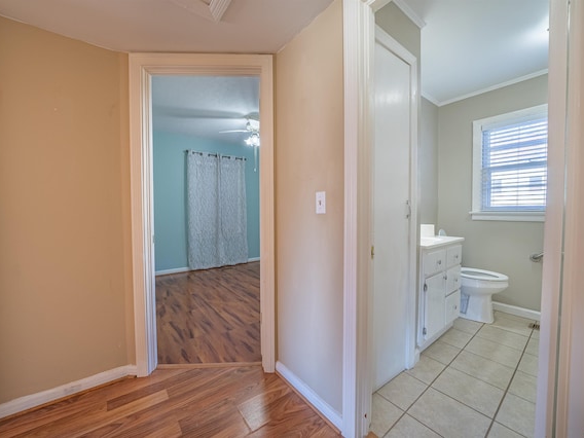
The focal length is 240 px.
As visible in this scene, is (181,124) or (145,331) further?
(181,124)

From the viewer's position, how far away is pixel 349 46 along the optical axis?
1.12 metres

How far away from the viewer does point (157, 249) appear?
412 cm

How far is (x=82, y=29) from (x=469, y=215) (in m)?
3.88

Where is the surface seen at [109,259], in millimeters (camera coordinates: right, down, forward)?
(-1228, 272, 1560)

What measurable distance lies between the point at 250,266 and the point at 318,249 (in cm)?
374

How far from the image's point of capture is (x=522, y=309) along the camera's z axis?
2.64 metres

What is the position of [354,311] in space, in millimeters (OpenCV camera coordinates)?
(294, 439, 1149)

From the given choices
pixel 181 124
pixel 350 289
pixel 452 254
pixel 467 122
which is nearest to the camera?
pixel 350 289

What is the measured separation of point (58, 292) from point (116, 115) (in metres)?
1.18

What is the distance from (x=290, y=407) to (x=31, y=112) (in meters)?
2.26

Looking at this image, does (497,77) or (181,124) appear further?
(181,124)

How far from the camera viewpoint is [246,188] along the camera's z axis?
5153 mm

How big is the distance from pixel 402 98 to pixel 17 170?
2388 millimetres

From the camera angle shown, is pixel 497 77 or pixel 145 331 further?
pixel 497 77

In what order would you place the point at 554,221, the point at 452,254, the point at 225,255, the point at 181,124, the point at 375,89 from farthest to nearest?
the point at 225,255
the point at 181,124
the point at 452,254
the point at 375,89
the point at 554,221

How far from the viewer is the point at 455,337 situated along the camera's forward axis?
220 centimetres

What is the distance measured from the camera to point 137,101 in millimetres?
1562

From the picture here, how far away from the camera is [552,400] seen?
2.00 ft

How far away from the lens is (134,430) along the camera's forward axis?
1.21m

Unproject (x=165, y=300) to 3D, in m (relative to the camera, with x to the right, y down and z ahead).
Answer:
(-1.66, 1.06, 3.05)

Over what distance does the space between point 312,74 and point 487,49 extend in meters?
1.84

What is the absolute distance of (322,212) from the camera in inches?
51.6
